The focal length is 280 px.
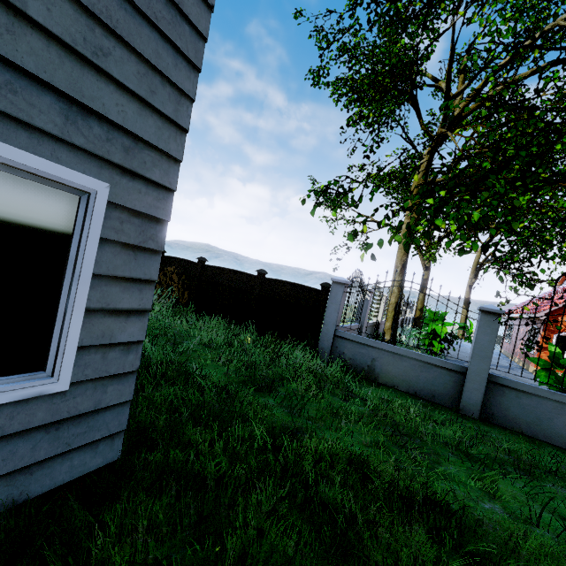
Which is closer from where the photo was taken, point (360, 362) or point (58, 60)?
point (58, 60)

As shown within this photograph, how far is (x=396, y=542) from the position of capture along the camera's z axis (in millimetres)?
2340

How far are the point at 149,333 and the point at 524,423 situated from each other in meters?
7.85

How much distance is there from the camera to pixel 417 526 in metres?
2.44

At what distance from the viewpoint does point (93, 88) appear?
1705mm

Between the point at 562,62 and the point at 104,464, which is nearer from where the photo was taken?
the point at 104,464

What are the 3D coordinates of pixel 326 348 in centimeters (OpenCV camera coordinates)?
(116, 172, 747)

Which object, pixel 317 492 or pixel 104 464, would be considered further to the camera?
pixel 317 492

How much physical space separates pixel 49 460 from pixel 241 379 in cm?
341

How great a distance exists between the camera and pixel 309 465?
3.12 metres

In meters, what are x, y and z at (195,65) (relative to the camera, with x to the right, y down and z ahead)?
(-0.70, -1.74, 2.27)

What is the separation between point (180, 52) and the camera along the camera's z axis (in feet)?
7.03

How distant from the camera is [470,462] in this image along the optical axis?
3848mm

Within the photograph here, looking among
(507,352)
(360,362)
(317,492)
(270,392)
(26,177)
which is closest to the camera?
(26,177)

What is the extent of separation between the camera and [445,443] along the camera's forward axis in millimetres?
4355

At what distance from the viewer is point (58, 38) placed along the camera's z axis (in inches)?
60.3

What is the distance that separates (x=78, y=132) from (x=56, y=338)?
1.28 metres

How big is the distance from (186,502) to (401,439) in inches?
128

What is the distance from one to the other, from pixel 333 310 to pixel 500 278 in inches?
166

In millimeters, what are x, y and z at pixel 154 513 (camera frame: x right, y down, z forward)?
(-953, 1706, 2096)

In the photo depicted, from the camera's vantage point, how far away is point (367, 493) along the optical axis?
2842 mm

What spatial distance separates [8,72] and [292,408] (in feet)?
14.9

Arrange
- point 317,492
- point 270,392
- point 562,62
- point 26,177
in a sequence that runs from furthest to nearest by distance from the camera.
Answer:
point 562,62, point 270,392, point 317,492, point 26,177
